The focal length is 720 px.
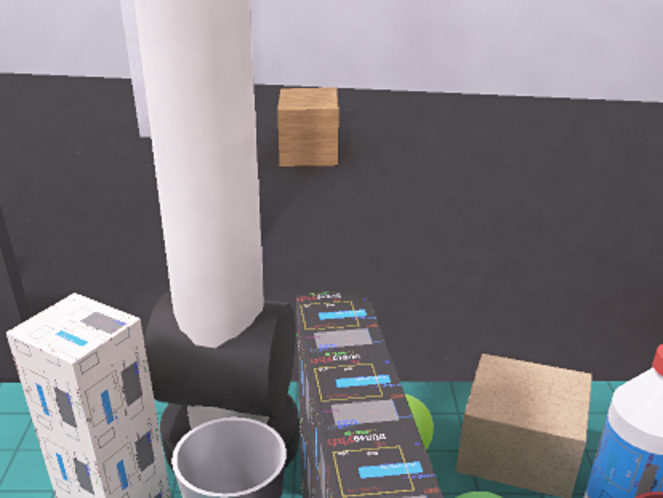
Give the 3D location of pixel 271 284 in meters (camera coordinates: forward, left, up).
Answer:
(2.176, 0.182, -0.109)

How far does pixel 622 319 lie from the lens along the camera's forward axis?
6.583 feet

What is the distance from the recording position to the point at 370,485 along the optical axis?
0.358 meters

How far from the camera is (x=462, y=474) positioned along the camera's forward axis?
637mm

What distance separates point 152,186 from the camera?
2856 millimetres

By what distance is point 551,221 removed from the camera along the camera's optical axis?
8.366 ft

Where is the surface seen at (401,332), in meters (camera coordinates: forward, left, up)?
(1.947, -0.186, -0.227)

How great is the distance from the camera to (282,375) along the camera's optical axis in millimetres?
619

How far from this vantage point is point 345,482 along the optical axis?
0.359 metres

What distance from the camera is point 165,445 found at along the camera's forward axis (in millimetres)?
626

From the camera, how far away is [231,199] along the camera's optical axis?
0.527m

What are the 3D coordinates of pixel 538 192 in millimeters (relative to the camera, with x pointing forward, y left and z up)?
(2768, -759, 196)
